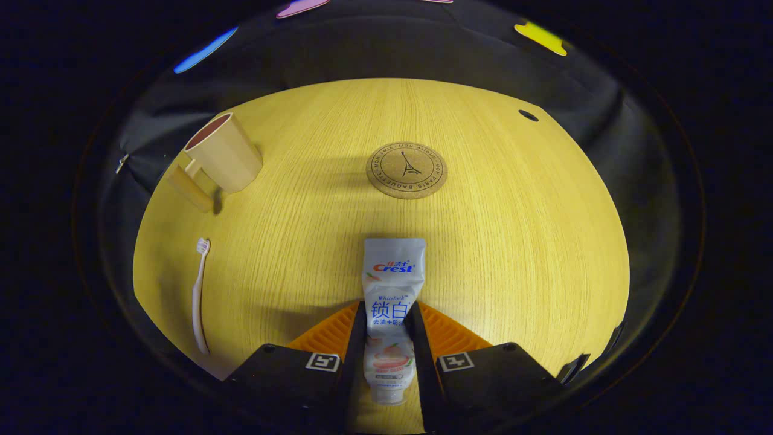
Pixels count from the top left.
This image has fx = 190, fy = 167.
Q1. To find the white toothpaste tube in the image after spotting the beige handled cup, should I look right or left?
A1. right

Q2. If the robot grabbed the white toothpaste tube when it meant to grab the beige handled cup, did it err to the right or left?
A2. right

